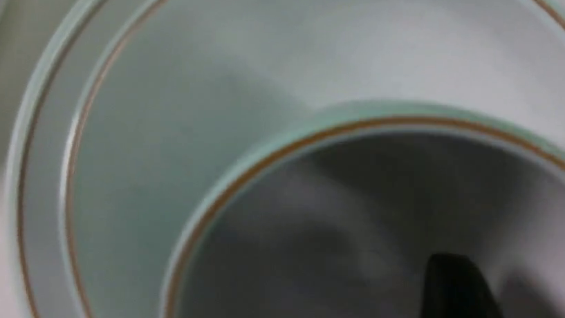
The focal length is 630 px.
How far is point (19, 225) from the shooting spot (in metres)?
0.17

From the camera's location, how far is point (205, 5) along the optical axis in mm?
177

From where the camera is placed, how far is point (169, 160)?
18.0 cm

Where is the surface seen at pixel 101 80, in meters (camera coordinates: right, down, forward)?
(-0.050, -0.022, 0.175)

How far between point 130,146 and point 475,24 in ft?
0.34

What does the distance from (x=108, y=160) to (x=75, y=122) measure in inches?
0.54

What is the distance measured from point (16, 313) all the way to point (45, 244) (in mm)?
26

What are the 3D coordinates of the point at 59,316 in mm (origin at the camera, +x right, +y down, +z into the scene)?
(-61, 43, 174)

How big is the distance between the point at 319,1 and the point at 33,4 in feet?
0.29

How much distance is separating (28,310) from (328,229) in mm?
85

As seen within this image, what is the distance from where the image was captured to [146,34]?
17.6cm

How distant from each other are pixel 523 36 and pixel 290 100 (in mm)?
69

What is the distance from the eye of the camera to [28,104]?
0.17 m

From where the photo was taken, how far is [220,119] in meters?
0.18

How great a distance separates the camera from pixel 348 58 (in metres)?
0.18

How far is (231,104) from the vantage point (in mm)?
183

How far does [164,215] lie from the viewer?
7.05 inches

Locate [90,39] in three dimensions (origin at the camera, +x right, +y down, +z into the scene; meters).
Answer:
(-0.053, -0.033, 0.173)
